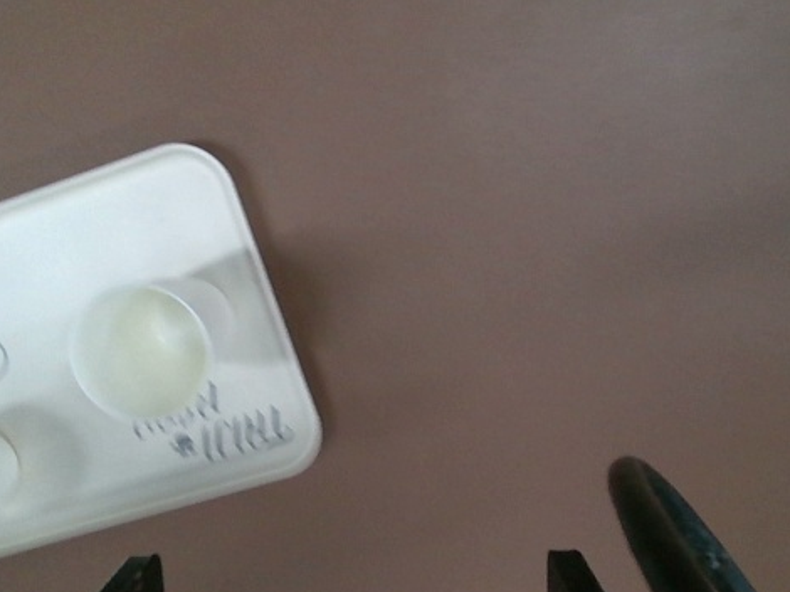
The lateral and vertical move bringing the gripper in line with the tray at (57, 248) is 20.3 centimeters to the left and 7.9 centimeters up.
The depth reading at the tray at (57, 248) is 41.2 centimeters.
